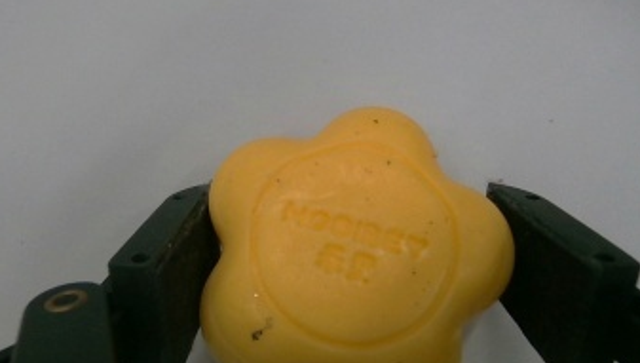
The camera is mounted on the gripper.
[INFO] point (413, 23) range from camera: 142 mm
[INFO] 3D dist the pale worktop near (95, 75) to the yellow flower-shaped soap near (357, 265): 113 mm
[INFO] the yellow flower-shaped soap near (357, 265) z distance from camera: 68 mm
[INFO] range to the pale worktop near (95, 75): 132 mm
